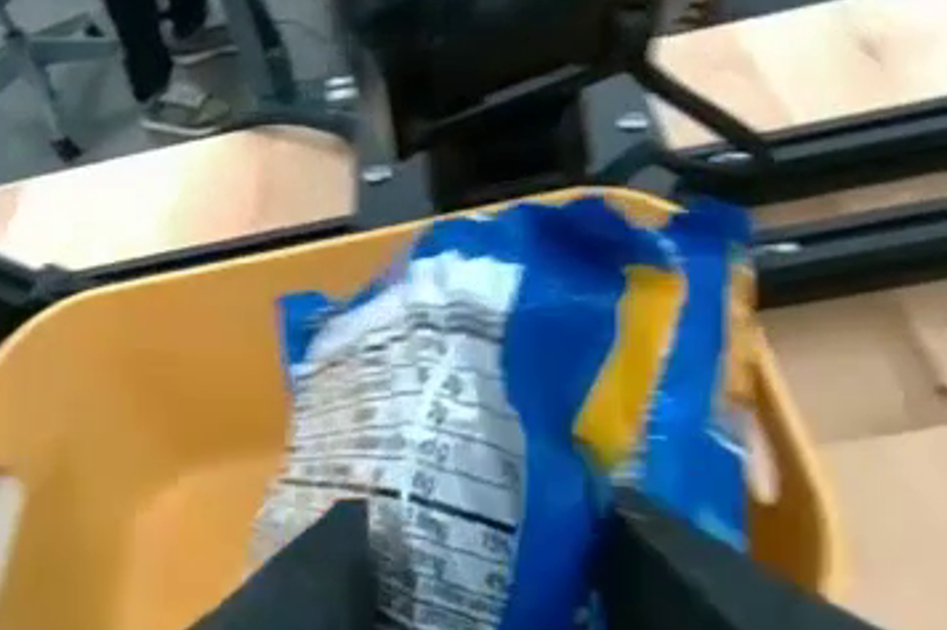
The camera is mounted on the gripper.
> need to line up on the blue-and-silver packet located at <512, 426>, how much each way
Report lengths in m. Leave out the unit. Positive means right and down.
[0.003, -0.019]
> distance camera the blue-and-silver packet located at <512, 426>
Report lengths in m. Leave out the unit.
0.097
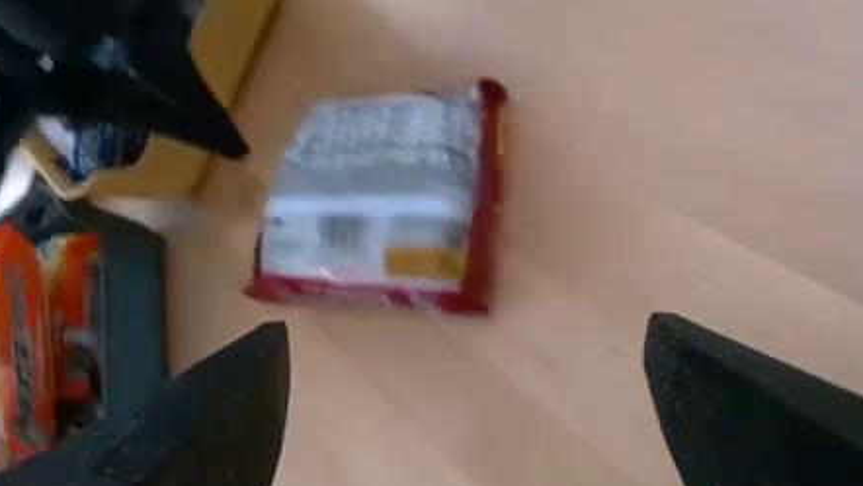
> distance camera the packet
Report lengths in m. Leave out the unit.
0.284
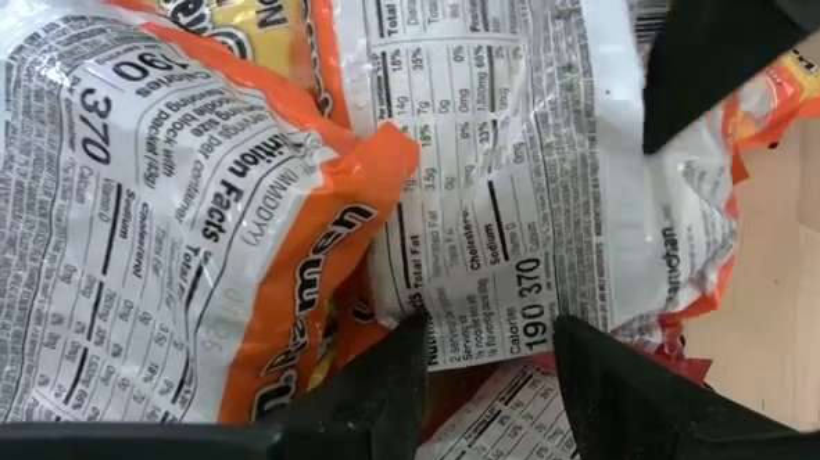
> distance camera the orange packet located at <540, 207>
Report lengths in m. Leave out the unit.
0.107
